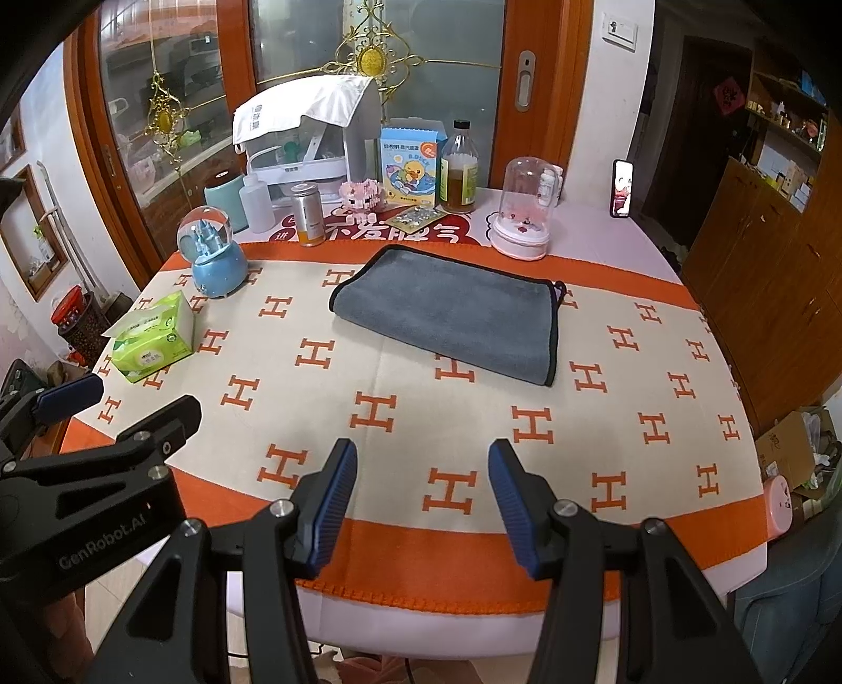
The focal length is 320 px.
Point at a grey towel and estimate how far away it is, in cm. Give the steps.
Pixel: (480, 317)
Endpoints: (340, 285), (557, 335)
Span in pixels = sqrt((557 - 340)^2 + (335 - 285)^2) = 223 px
Physical span: about 29.4 cm
Depth = focal length * physical span / span in pixels = 320 * 29.4 / 223 = 42.2 cm
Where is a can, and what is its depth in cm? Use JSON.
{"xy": [311, 229], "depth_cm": 51.1}
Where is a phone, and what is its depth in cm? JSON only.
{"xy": [621, 179], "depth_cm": 60.8}
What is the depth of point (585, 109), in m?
0.509
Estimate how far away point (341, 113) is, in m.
0.461
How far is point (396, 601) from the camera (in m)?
0.225
